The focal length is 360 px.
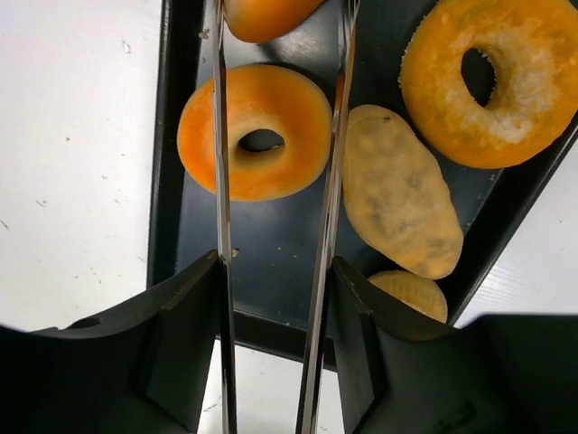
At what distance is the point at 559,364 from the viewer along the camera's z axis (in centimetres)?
3.0

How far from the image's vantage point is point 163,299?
0.093 m

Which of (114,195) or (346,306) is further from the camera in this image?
(114,195)

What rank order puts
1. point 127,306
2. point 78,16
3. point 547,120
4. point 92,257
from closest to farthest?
point 127,306 < point 547,120 < point 78,16 < point 92,257

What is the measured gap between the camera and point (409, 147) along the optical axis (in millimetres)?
193

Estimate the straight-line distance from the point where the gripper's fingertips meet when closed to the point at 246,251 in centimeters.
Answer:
14.2

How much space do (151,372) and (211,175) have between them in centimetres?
15.8

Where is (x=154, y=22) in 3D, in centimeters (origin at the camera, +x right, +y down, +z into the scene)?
(-8.2, -12.1, 21.4)

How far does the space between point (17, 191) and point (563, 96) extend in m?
0.378

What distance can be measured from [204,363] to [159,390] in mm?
40

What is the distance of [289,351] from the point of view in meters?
0.308

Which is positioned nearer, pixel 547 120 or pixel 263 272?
pixel 547 120

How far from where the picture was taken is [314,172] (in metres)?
0.215

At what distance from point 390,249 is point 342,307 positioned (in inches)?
5.35

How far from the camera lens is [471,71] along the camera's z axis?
0.197 meters

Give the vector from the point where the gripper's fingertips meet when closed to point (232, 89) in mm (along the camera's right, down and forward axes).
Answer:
(-25, -88, 45)

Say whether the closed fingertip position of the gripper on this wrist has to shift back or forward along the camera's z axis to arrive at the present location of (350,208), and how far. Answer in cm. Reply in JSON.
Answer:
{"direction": "forward", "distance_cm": 7.0}

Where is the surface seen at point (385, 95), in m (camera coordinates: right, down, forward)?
(0.059, -0.077, 0.217)

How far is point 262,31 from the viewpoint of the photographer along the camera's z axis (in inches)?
7.11

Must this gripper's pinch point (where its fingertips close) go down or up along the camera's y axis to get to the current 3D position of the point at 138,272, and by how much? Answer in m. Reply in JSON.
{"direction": "down", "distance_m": 0.030}

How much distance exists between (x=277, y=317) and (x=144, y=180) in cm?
16.2

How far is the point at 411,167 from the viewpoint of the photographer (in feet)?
0.649

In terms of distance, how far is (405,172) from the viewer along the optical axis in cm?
19.9

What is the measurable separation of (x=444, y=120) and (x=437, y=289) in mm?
128

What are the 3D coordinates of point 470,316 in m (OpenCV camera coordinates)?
(0.151, 0.080, 0.293)

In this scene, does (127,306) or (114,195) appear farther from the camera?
(114,195)

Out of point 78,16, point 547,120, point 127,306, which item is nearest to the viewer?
point 127,306
